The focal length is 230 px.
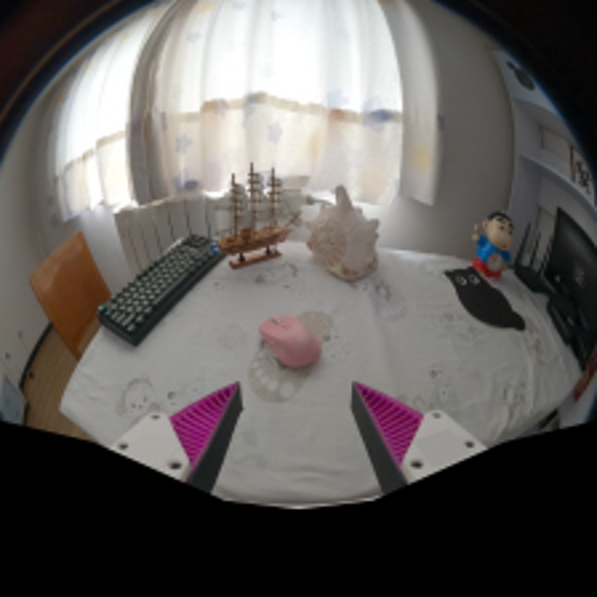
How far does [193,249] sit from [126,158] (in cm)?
53.0

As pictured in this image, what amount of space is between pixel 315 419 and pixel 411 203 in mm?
812

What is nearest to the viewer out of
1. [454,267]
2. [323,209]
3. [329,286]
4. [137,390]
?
[137,390]

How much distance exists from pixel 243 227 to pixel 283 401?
361mm

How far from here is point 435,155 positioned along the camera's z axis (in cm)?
55.3

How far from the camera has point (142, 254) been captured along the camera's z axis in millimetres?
849

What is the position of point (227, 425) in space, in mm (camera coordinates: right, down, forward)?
(-37, 67, 105)

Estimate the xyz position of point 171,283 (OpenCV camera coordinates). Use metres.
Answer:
(-0.249, -0.027, 0.410)

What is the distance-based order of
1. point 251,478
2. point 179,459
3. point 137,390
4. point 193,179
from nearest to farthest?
point 179,459 → point 251,478 → point 137,390 → point 193,179

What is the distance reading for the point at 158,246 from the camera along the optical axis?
0.83m

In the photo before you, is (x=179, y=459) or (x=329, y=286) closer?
(x=179, y=459)

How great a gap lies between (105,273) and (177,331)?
4.171 ft

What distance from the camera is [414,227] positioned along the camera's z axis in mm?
809

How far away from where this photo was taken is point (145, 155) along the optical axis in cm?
54.3

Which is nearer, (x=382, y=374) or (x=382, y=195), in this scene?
(x=382, y=374)

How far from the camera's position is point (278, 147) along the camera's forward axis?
25.28 inches

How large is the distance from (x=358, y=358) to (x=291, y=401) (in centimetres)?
12.1

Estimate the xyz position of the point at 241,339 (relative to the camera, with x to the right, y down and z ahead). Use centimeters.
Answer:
(-9.1, 6.6, 35.6)

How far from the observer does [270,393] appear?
0.934 feet

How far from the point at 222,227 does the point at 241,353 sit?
265 mm

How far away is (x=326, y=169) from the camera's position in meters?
0.65

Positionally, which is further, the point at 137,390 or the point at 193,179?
the point at 193,179

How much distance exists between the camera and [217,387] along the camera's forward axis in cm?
28.4
